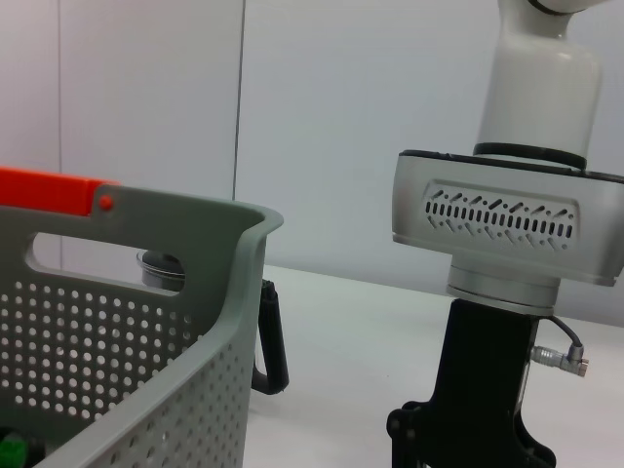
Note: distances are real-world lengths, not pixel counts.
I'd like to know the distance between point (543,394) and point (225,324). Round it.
42 cm

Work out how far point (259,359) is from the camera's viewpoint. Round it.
52 cm

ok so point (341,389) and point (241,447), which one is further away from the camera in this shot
Point (341,389)

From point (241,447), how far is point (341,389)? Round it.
23 cm

